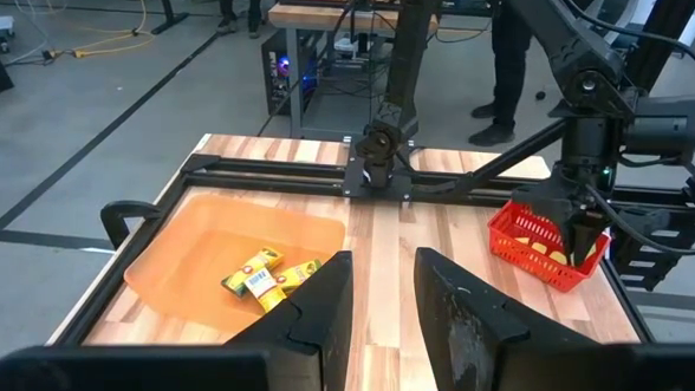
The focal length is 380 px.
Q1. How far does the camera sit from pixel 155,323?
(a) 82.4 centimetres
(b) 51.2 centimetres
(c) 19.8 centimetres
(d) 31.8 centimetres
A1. b

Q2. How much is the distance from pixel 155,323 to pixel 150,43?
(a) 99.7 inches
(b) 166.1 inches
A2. b

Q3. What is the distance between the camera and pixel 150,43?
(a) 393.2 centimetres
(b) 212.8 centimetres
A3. a

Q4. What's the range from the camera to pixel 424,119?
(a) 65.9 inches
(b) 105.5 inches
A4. b

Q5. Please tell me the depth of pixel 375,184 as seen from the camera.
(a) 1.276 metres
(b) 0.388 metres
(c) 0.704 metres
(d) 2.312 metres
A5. c

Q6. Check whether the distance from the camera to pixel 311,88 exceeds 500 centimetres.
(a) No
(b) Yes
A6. a

